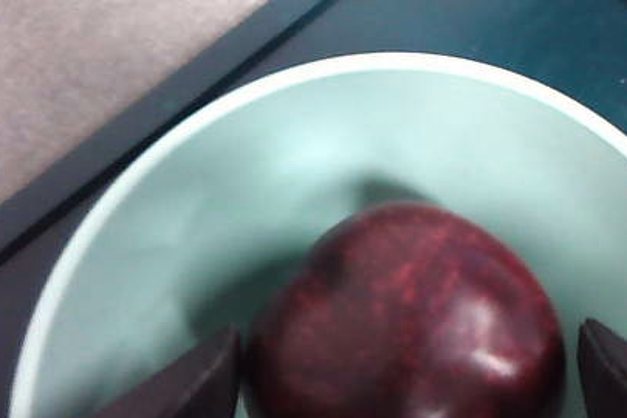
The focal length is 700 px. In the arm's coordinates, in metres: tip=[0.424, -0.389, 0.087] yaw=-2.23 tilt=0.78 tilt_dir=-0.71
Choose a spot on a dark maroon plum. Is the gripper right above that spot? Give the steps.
Dark maroon plum: at (409, 366)
Spot straight below the gripper: (418, 343)
Gap right in the image ≈ -0.002 m
Gap up in the image ≈ -0.007 m
Image right, in the arm's axes = (cos(yaw), sin(yaw)) = (cos(-2.23), sin(-2.23)) = (-0.612, -0.790)
Image up, in the arm's axes = (-sin(yaw), cos(yaw)) = (0.790, -0.612)
Move = gap right × image right + gap up × image up = -0.002 × (-0.612, -0.790) + (-0.007) × (0.790, -0.612) = (-0.004, 0.006) m
New position = tip + move = (0.424, -0.389) + (-0.004, 0.006) = (0.420, -0.383) m
Distance to move = √((-0.004)² + 0.006²) = 0.007 m
Lined up (within 0.02 m)? 0.007 < 0.02, so yes
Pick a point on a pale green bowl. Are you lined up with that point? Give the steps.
Pale green bowl: at (369, 133)
Spot straight below the gripper: (418, 343)
Gap right in the image ≈ -0.010 m
Gap up in the image ≈ 0.047 m
Image right, in the arm's axes = (cos(yaw), sin(yaw)) = (cos(-2.23), sin(-2.23)) = (-0.612, -0.790)
Image up, in the arm's axes = (-sin(yaw), cos(yaw)) = (0.790, -0.612)
Move = gap right × image right + gap up × image up = -0.010 × (-0.612, -0.790) + 0.047 × (0.790, -0.612) = (0.043, -0.021) m
New position = tip + move = (0.424, -0.389) + (0.043, -0.021) = (0.467, -0.410) m
Distance to move = √(0.043² + (-0.021)²) = 0.048 m
Lined up (within 0.02 m)? 0.048 ≥ 0.02, so no
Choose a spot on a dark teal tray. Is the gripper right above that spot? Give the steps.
Dark teal tray: at (601, 36)
Spot straight below the gripper: (418, 343)
Gap right in the image ≈ 0.056 m
Gap up in the image ≈ 0.097 m
Image right, in the arm's axes = (cos(yaw), sin(yaw)) = (cos(-2.23), sin(-2.23)) = (-0.612, -0.790)
Image up, in the arm's axes = (-sin(yaw), cos(yaw)) = (0.790, -0.612)
Move = gap right × image right + gap up × image up = 0.056 × (-0.612, -0.790) + 0.097 × (0.790, -0.612) = (0.042, -0.104) m
New position = tip + move = (0.424, -0.389) + (0.042, -0.104) = (0.466, -0.493) m
Distance to move = √(0.042² + (-0.104)²) = 0.112 m
Lined up (within 0.02 m)? 0.112 ≥ 0.02, so no
